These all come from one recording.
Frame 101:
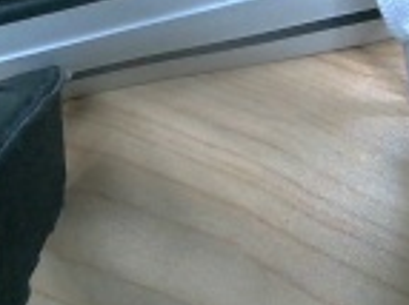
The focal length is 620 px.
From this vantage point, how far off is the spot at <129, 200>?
11.2 cm

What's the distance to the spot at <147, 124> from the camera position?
11.7 cm

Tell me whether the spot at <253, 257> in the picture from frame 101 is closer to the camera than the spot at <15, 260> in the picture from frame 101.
no

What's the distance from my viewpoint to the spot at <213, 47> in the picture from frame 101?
11.0 cm

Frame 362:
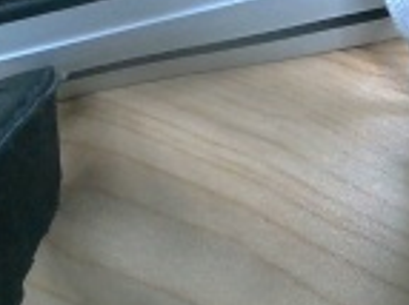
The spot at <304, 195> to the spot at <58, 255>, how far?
4.4 cm

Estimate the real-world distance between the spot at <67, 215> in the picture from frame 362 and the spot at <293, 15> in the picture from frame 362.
5.3 cm

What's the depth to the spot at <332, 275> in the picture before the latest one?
10.6 cm

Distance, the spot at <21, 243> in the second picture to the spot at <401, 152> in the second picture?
6.9 cm

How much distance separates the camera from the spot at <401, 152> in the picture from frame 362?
11.3 cm

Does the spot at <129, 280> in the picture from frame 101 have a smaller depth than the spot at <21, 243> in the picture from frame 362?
no

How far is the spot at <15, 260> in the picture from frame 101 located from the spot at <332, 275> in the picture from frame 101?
5.4 cm

